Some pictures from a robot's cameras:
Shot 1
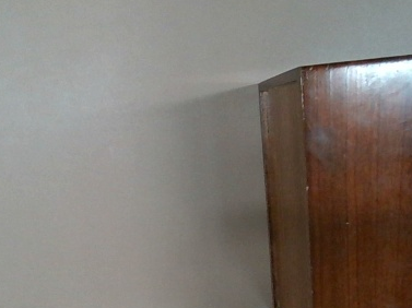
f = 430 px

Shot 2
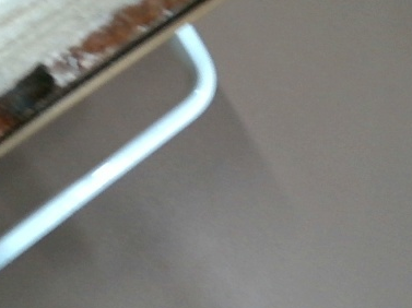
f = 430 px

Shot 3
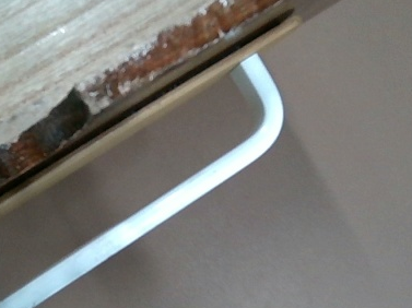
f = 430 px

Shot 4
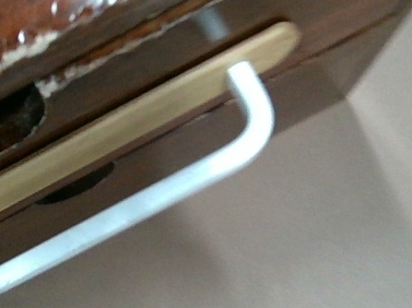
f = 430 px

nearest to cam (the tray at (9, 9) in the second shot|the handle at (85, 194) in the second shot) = The tray.
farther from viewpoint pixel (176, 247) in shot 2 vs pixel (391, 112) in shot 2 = Pixel (391, 112) in shot 2.
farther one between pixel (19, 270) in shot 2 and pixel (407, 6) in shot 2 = Pixel (407, 6) in shot 2.
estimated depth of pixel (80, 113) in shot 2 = 29.0cm.
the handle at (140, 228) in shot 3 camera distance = 14.2cm.
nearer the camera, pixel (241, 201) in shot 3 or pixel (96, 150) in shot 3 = Pixel (96, 150) in shot 3.
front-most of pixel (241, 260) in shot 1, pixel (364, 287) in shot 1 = Pixel (364, 287) in shot 1.
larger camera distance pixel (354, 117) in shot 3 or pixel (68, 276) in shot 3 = Pixel (354, 117) in shot 3.
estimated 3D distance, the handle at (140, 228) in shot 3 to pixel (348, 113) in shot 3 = 22.8cm.
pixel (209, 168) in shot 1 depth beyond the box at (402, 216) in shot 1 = 19.8cm.
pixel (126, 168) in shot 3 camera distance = 28.4cm.
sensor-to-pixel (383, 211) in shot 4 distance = 29.2cm.
